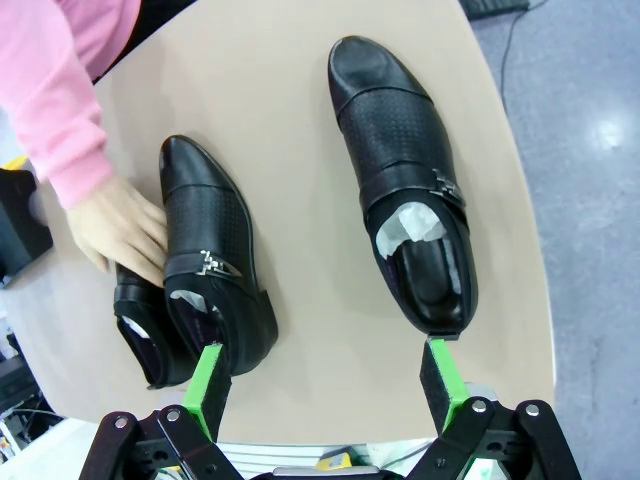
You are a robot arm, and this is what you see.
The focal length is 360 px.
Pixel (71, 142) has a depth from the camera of 30.6 centimetres.
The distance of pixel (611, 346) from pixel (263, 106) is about 144.8 centimetres.
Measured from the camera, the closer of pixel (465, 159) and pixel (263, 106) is pixel (465, 159).
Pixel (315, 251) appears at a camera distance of 38.4 centimetres.
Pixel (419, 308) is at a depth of 28.3 centimetres.
